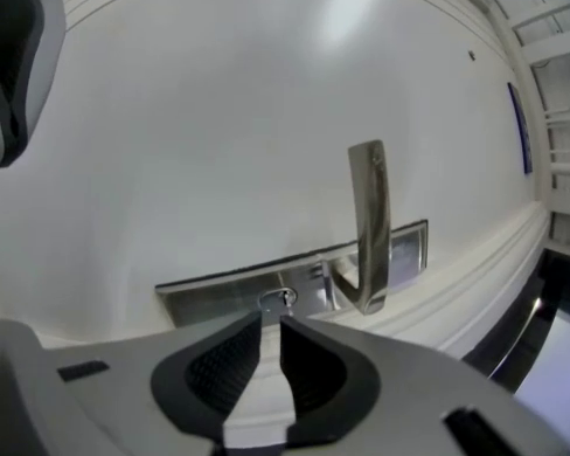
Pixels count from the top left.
<question>The spot at (x=310, y=333) and the spot at (x=182, y=84): which is further from the camera?</question>
<answer>The spot at (x=182, y=84).</answer>
<question>How far away from the viewer does the brushed-steel lock plate at (x=211, y=282) sit?</question>
<answer>158 millimeters.</answer>
<question>What depth would a depth sensor at the camera report for the small silver metal key at (x=273, y=302)?</question>
<answer>166 millimeters.</answer>
<question>Please report the distance between the lens and the steel lever handle at (x=367, y=220).</question>
<answer>111 millimeters.</answer>
